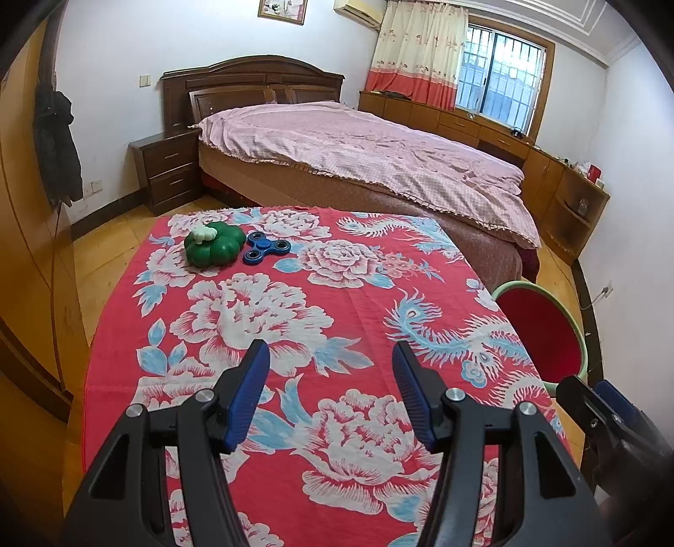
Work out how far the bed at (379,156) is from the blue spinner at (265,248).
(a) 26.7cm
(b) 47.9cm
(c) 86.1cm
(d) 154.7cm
(c)
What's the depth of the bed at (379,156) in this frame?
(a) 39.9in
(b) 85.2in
(a)
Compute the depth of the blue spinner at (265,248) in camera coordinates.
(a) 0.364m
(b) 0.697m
(a)
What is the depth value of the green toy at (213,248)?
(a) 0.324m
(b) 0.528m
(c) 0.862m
(a)
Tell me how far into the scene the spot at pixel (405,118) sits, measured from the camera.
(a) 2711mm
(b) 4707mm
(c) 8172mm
(a)
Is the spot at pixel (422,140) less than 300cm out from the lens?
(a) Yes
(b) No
(a)
